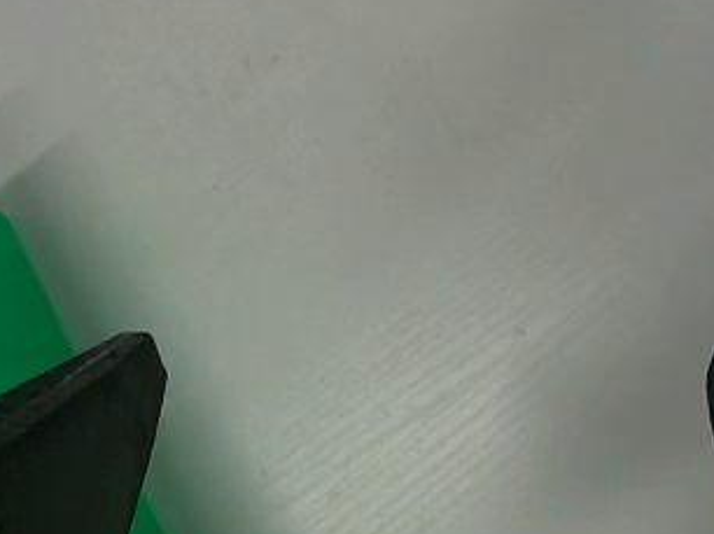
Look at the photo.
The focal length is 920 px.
Operator: Let me know the depth of point x=103, y=29.
Robot: About 407 millimetres.
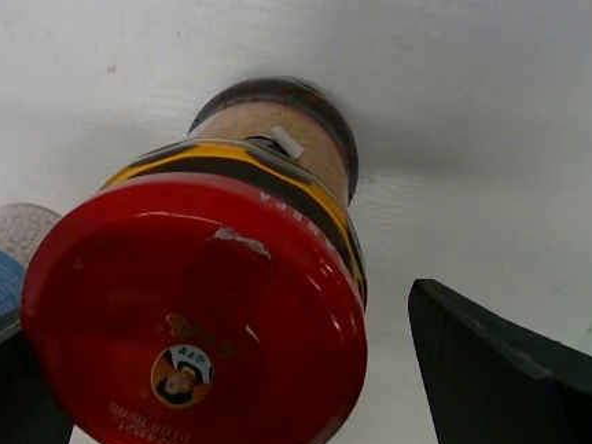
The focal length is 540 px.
Operator: Let me know the depth of point x=195, y=168.
Robot: About 104 millimetres.
